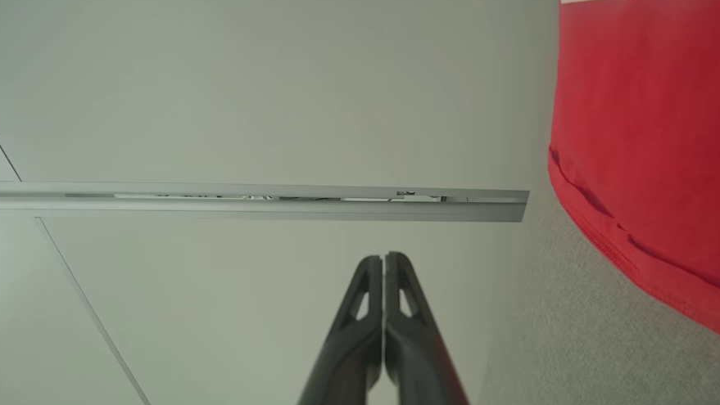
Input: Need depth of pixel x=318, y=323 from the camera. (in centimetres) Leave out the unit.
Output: 99.3
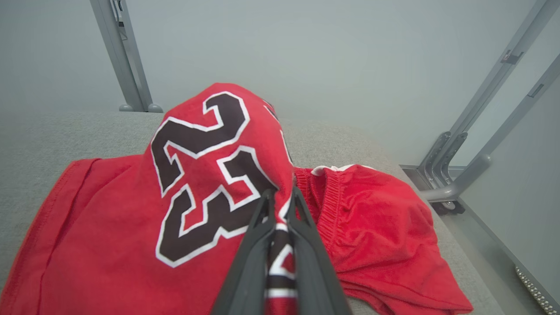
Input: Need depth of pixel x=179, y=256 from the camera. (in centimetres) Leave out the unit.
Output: 10.2
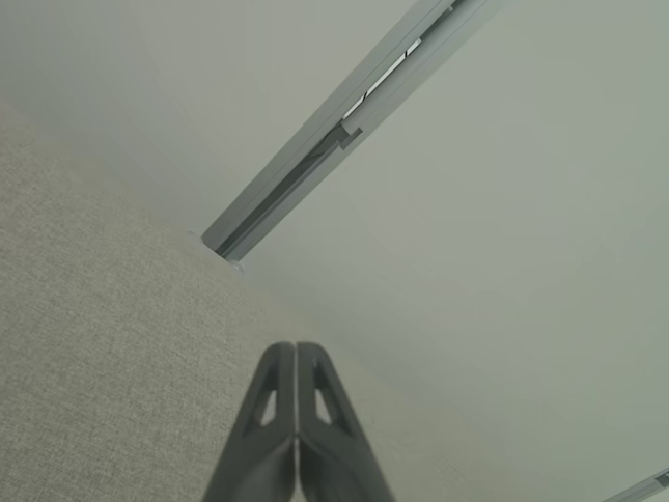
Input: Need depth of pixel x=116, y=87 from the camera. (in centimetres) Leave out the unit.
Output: 64.2
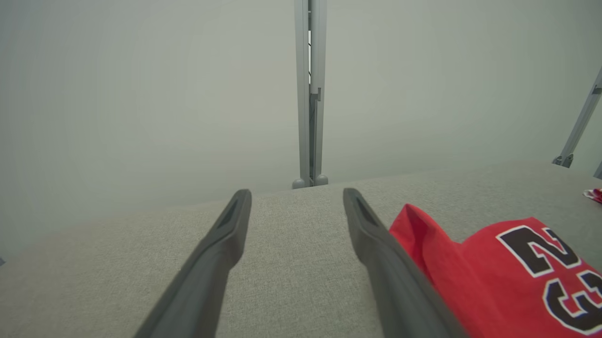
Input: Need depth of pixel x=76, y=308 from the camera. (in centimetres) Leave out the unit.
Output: 21.2
